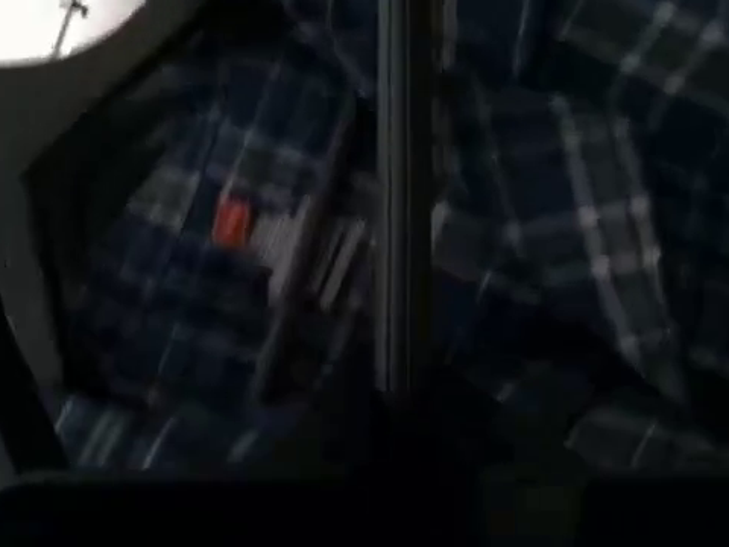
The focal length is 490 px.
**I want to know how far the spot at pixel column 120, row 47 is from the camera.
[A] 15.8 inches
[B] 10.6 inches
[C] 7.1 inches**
[C]

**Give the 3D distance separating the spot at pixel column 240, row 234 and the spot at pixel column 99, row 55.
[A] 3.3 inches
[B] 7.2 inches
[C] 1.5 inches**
[A]

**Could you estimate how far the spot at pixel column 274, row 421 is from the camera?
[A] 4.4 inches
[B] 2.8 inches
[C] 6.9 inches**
[C]

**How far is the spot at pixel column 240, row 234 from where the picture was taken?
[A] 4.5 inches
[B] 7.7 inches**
[B]

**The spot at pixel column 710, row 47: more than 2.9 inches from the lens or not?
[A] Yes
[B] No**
[A]

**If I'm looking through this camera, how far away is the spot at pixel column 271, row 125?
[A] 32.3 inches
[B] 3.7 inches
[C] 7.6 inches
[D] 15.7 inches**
[C]

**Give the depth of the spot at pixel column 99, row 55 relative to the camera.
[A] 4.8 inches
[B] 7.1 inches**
[B]

